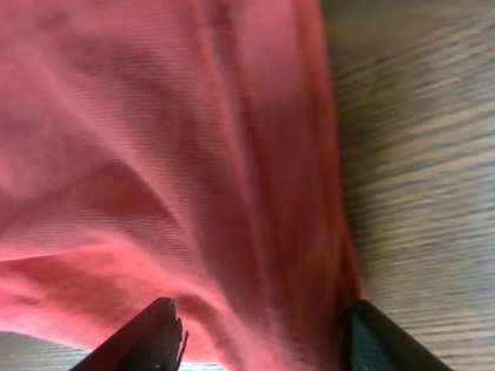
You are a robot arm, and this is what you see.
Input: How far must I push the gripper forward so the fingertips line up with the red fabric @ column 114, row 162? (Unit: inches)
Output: 1.2 inches.
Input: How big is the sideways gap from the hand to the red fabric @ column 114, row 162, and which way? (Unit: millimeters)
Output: Left 42 millimeters.
